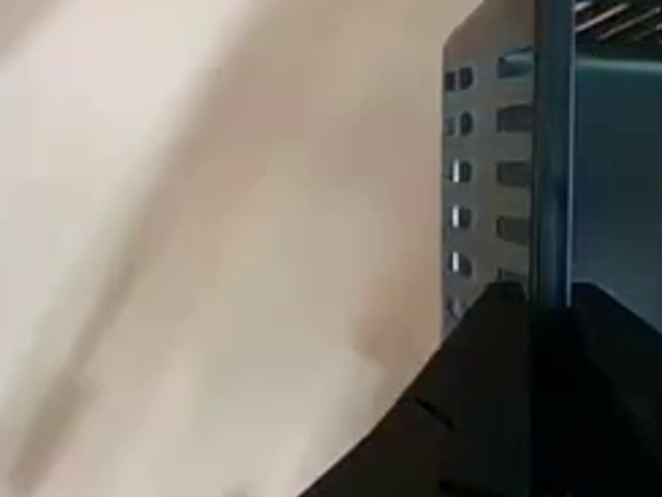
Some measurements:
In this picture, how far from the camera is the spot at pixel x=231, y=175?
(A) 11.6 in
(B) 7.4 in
A
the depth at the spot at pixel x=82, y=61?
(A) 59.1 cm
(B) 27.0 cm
B
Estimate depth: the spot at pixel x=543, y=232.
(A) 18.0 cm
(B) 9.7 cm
B
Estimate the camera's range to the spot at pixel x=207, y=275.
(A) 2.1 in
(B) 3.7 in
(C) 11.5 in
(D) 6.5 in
C
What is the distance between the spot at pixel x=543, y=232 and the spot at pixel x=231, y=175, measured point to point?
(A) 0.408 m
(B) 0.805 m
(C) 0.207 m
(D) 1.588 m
C
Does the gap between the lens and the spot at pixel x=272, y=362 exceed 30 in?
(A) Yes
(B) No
B
